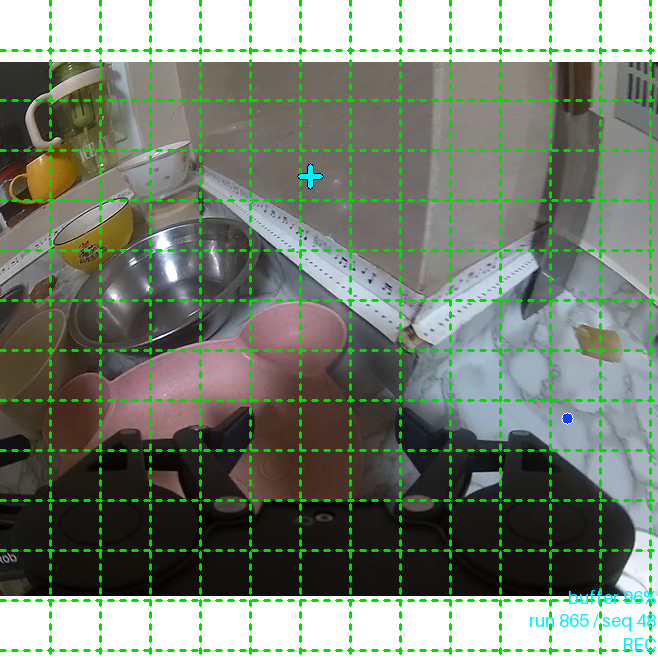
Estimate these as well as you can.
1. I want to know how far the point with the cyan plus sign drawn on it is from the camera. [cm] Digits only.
19.5
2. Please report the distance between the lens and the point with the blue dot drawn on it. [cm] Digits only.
17.8
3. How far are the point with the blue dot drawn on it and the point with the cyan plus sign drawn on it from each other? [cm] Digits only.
25.1
